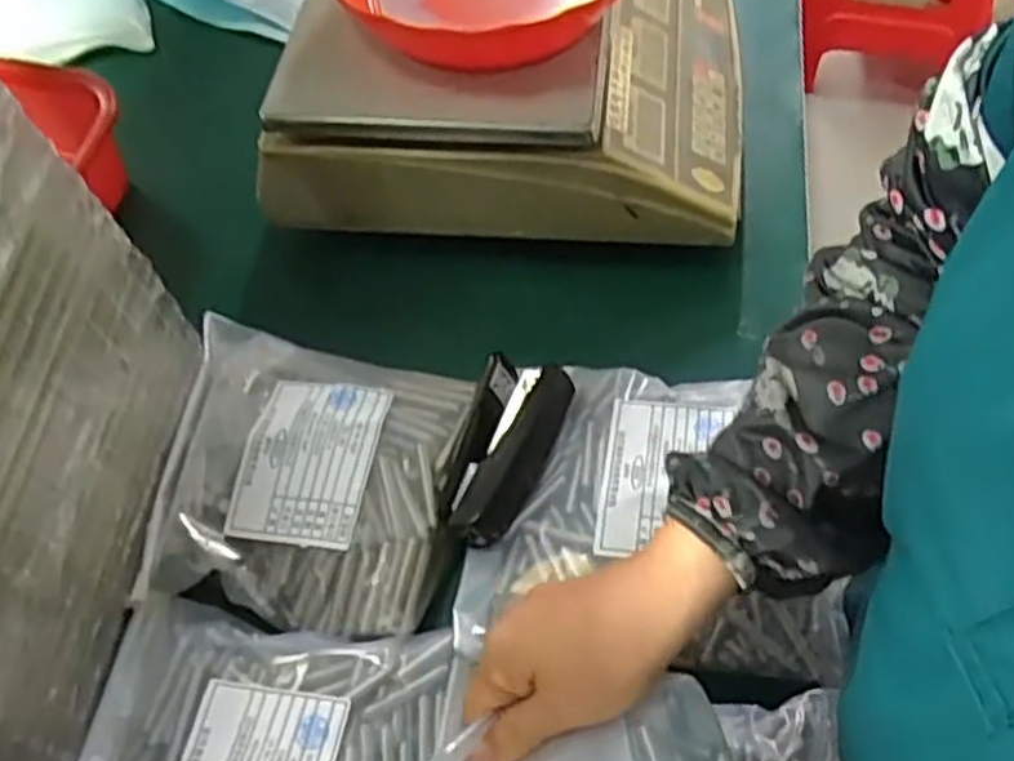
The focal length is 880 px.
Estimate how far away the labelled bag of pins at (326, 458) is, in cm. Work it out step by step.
Opposite edges: (161, 477), (451, 555)
Actual size ≈ 16.6 cm
Apparent size = √((451 - 161)² + (555 - 477)²) = 300 px
Distance = focal length × actual size / apparent size = 880 × 16.6 / 300 = 48.7 cm
